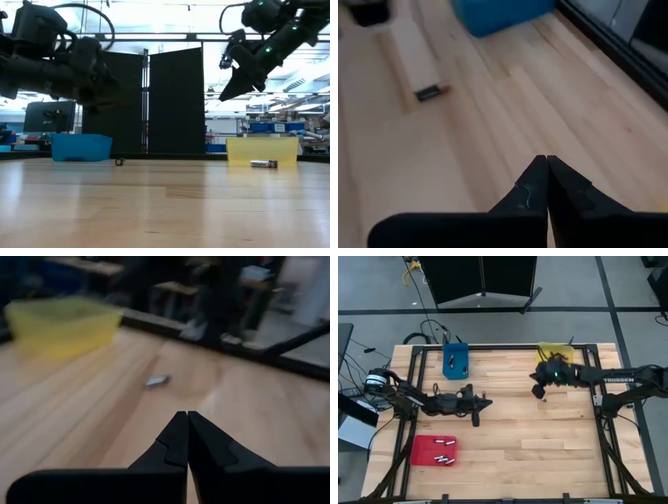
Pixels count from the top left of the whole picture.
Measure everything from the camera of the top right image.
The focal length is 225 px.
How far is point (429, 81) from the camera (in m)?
0.334
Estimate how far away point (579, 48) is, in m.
0.371
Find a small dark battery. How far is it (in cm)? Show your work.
Location: (428, 93)
Endpoints: (416, 98), (448, 85)
Size in the image = sqrt((448 - 416)^2 + (98 - 85)^2) = 35 px
Physical size ≈ 4.6 cm
Distance from the camera = focal length * physical size / size in the image = 225 * 4.6 / 35 = 29.6 cm
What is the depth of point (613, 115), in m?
0.300
